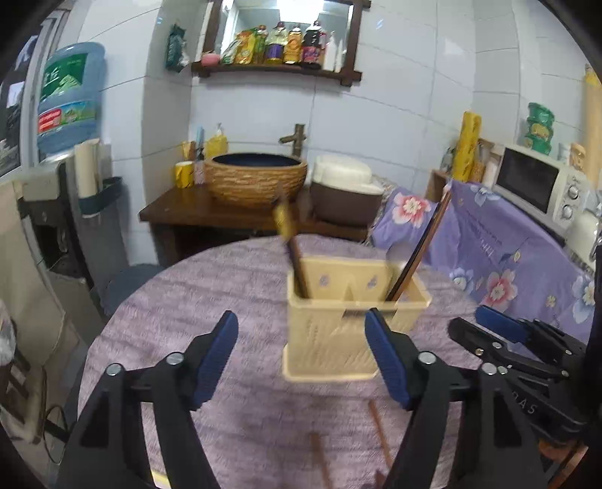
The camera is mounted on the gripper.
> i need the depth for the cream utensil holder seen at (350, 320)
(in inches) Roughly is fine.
About 8 in
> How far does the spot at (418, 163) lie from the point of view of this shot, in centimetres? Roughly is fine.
About 106 cm
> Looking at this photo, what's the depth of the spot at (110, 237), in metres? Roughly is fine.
About 0.67 m
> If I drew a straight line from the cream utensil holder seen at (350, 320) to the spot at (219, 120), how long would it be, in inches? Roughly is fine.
About 43 in
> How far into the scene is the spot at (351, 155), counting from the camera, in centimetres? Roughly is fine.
About 104 cm
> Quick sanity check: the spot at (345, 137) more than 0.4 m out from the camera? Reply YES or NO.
YES
